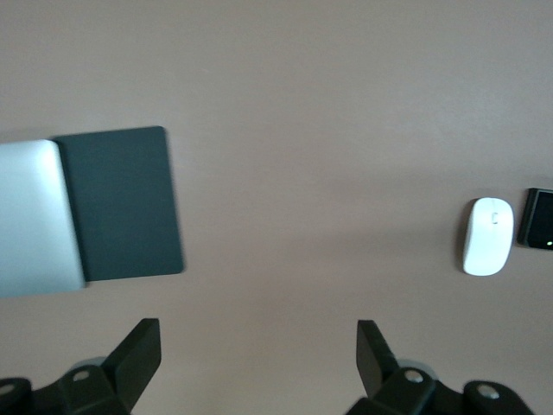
The left-right offset of the silver laptop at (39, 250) with respect to the end effector is 32.6 centimeters to the left.
The photo places the silver laptop at a depth of 46.5 centimeters.
To grasp the smooth white mouse, the jaws have to slide right.
Along where the gripper points, the separation between its tips and the smooth white mouse is 29.5 centimeters.
